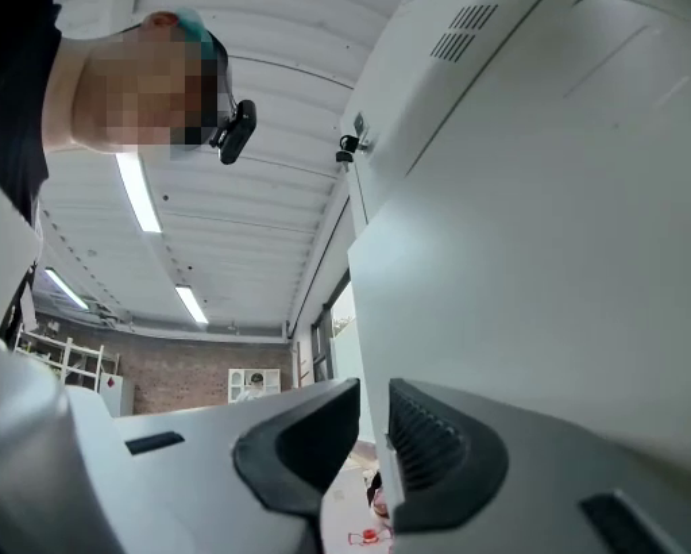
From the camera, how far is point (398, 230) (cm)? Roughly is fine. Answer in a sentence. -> Its depth is about 16 cm.
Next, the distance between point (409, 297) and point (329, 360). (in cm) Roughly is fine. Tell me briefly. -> Looks like 305 cm.
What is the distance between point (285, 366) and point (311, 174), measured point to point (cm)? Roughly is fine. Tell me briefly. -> Around 399 cm, point to point.
